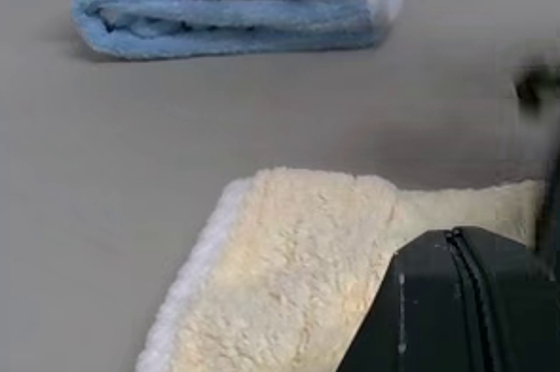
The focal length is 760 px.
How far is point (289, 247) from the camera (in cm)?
19.5
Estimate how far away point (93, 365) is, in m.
0.18
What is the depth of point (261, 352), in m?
0.16
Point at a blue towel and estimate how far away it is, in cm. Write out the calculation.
Pixel: (131, 23)
Edges: (77, 24), (397, 8)
Apparent size = √((397 - 77)² + (24 - 8)²) = 320 px
Physical size ≈ 14.9 cm
Distance = focal length · physical size / apparent size = 760 · 14.9 / 320 = 35.4 cm
